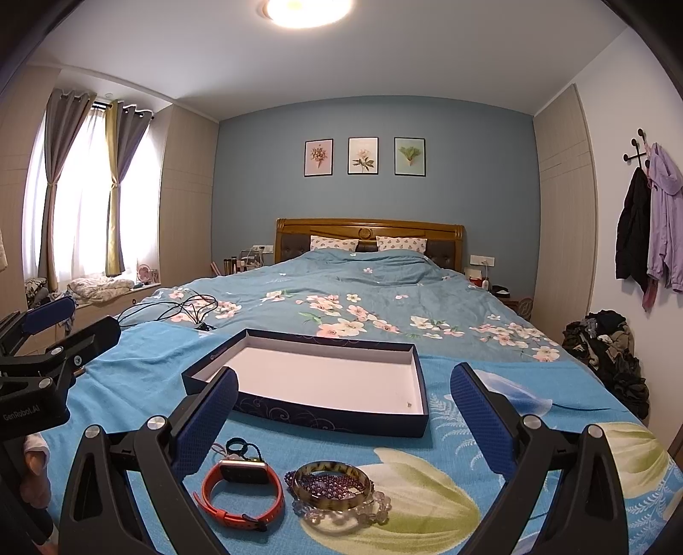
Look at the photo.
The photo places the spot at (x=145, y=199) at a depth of one hundred ninety-eight centimetres.
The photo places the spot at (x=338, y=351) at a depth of forty-three centimetres.
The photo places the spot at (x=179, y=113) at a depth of one hundred eighty-five centimetres.
